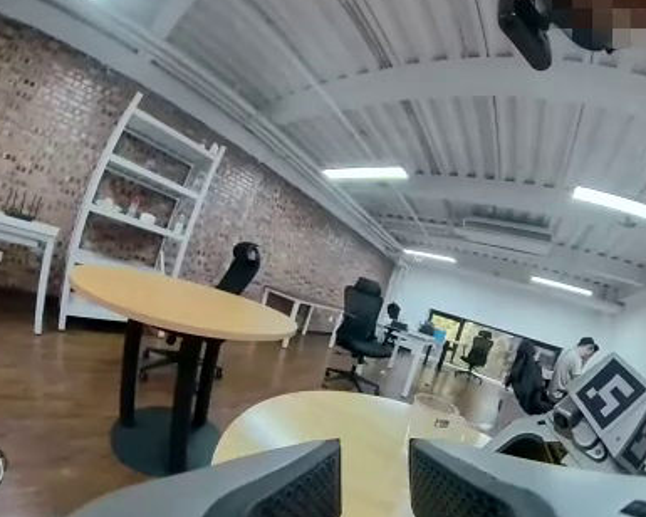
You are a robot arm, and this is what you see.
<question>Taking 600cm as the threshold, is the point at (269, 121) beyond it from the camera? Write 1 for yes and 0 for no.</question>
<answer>0</answer>
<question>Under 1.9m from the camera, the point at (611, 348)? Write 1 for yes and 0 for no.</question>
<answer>0</answer>
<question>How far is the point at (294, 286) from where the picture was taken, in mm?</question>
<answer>4464mm</answer>
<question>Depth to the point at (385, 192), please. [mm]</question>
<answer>4272mm</answer>
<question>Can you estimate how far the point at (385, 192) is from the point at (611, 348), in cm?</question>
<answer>516.2cm</answer>
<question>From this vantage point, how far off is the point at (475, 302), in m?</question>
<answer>4.448m</answer>
